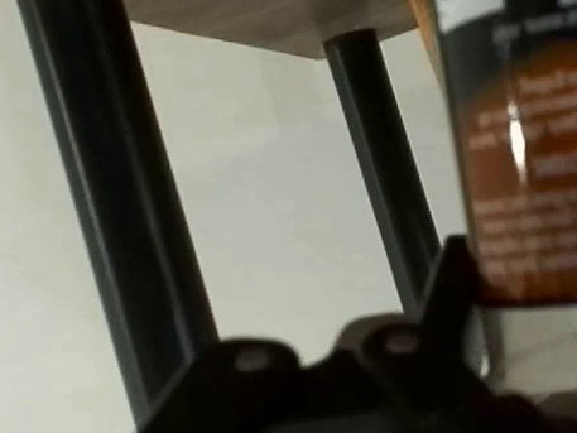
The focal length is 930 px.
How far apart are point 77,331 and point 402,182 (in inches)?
14.47

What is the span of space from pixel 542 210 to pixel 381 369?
0.031 meters

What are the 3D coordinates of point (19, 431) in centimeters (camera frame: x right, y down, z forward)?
(-20.8, 17.0, 79.0)

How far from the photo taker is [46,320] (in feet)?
2.529

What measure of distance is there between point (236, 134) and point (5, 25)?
0.202 metres

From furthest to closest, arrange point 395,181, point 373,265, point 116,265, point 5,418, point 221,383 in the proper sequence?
point 5,418 > point 373,265 > point 395,181 > point 116,265 > point 221,383

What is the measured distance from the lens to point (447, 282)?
139 millimetres

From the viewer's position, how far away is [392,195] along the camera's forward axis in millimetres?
486

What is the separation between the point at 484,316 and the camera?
0.135m

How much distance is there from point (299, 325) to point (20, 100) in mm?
276

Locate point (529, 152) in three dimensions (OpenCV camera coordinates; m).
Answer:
(0.033, -0.009, 0.123)

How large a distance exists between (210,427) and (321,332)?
587mm

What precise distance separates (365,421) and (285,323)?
58.6 centimetres

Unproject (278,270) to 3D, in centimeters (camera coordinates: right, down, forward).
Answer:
(-0.6, 4.0, 69.8)

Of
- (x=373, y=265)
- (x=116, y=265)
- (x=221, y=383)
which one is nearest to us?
(x=221, y=383)

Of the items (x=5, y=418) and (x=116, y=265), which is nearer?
(x=116, y=265)

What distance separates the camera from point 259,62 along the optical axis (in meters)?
0.681

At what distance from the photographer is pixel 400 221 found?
48.4 centimetres

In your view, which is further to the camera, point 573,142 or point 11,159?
point 11,159

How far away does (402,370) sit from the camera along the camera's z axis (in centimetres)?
11.6

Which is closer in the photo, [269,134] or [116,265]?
[116,265]

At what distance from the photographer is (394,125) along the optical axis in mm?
491

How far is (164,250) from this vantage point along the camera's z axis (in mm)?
283
